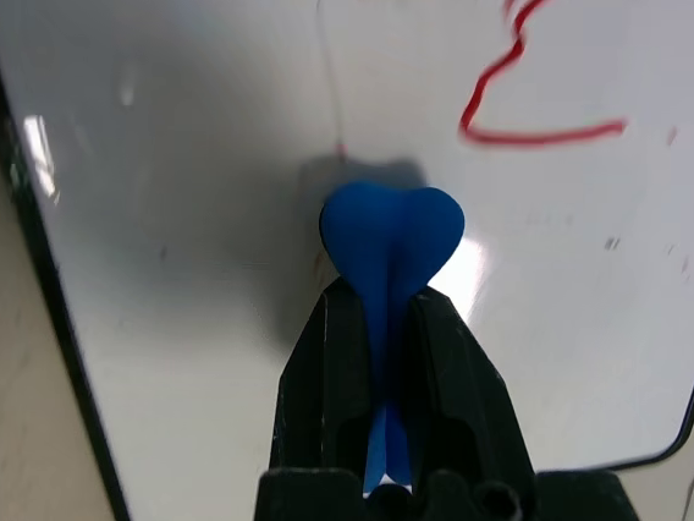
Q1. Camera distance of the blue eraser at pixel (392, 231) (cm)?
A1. roughly 11.2 centimetres

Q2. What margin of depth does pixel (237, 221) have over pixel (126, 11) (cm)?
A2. roughly 2.2 centimetres

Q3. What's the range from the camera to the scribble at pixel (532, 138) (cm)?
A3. roughly 12.4 centimetres

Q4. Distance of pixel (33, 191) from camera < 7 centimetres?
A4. no

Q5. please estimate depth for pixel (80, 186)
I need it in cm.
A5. roughly 10.7 centimetres

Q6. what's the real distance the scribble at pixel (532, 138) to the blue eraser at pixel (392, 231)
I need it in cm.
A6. roughly 4.6 centimetres

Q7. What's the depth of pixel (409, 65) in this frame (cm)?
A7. roughly 11.1 centimetres

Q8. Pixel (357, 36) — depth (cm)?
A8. roughly 10.7 centimetres

